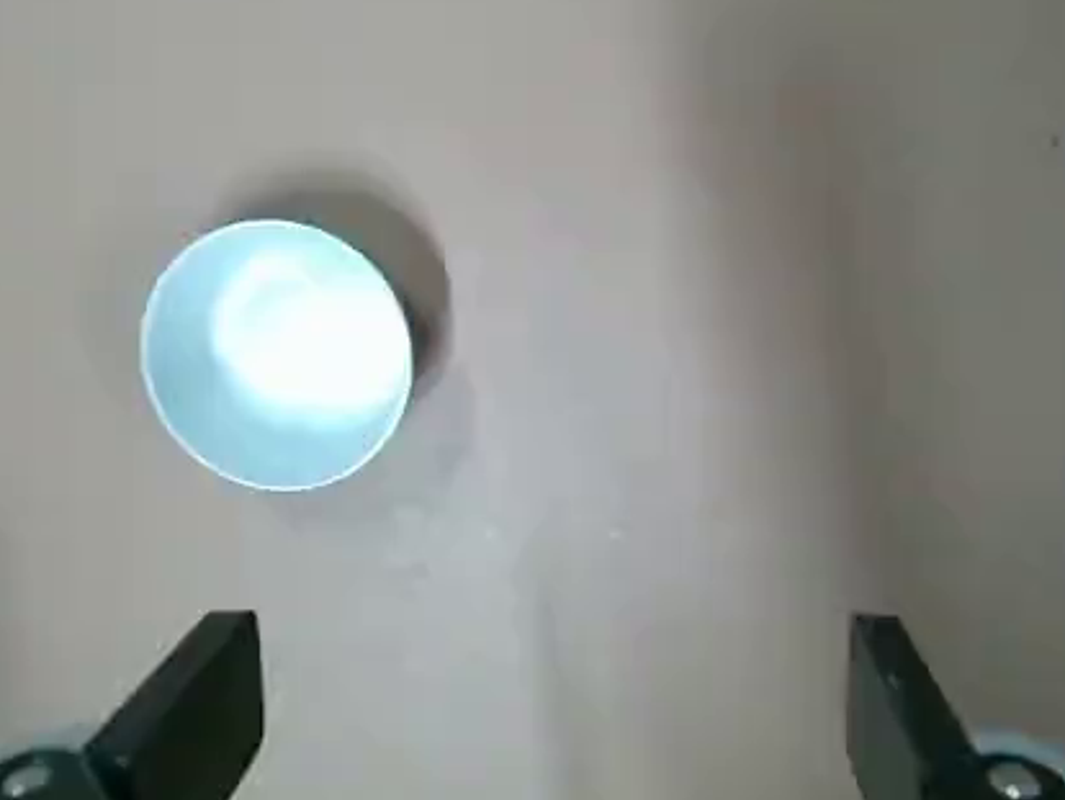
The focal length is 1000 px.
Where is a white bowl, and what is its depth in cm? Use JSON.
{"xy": [273, 353], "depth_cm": 46.9}
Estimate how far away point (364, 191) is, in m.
0.462
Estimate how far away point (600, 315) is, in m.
0.465
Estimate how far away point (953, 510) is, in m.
0.469
